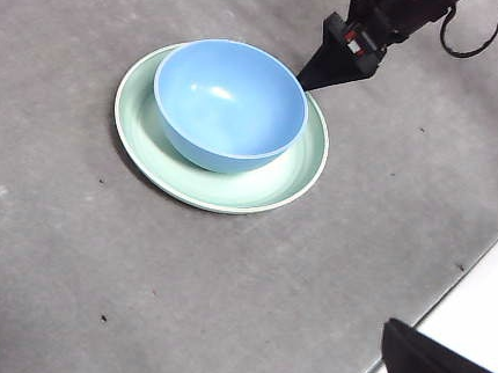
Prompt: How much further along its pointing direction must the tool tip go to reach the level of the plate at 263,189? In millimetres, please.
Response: About 345 millimetres along the axis.

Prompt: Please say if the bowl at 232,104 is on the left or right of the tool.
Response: From what I can see, right.

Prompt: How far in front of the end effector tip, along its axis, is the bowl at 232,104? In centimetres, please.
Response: Approx. 41.1 centimetres.

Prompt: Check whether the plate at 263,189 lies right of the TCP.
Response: yes

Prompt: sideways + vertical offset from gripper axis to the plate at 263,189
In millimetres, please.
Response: It's 65 millimetres right and 77 millimetres down.

